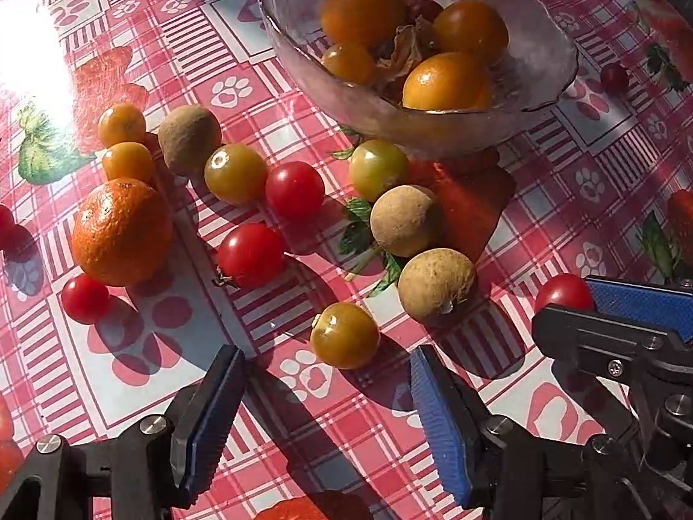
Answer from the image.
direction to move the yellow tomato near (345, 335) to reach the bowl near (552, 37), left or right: right
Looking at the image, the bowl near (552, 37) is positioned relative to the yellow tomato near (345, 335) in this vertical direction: up.
